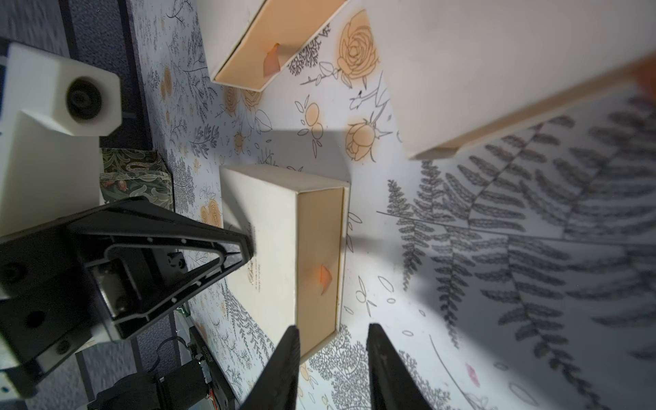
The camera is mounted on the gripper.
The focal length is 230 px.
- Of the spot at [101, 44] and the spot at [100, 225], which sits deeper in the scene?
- the spot at [101, 44]
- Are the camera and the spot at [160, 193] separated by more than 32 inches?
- no
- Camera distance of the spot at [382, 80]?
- 4.0 inches
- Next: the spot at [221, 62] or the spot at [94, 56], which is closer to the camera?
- the spot at [221, 62]
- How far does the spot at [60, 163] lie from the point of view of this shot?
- 4.8 inches
